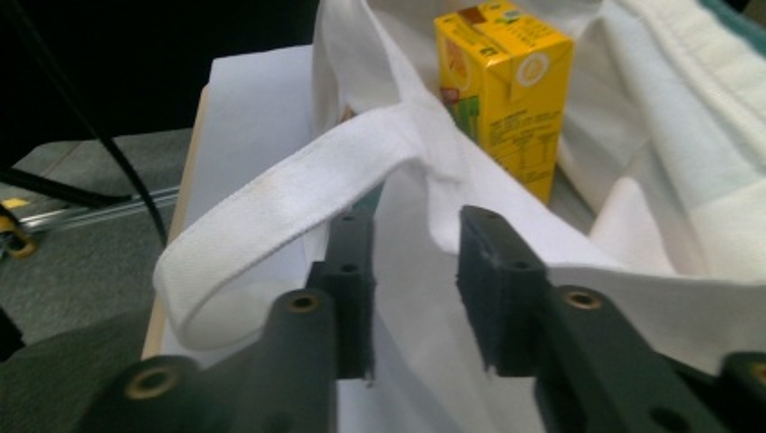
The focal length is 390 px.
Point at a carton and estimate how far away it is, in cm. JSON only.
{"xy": [504, 82], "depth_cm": 16.7}
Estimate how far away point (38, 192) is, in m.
1.117
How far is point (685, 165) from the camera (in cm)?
17.4
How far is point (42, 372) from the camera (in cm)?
27.9
